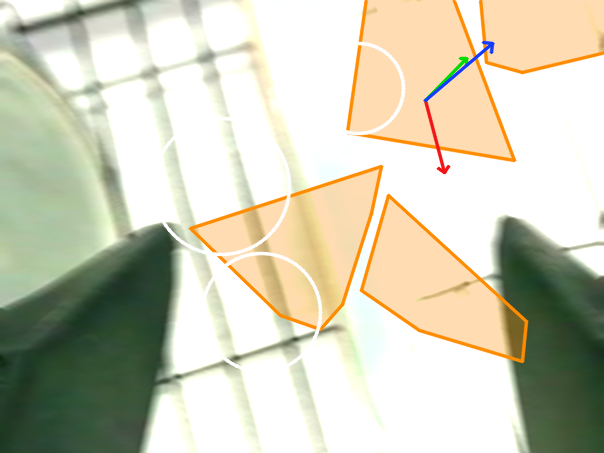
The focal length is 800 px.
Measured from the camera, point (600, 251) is 37 centimetres away.
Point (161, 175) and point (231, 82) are 5 centimetres apart.
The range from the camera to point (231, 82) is 37 centimetres.
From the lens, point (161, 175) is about 37 centimetres away.
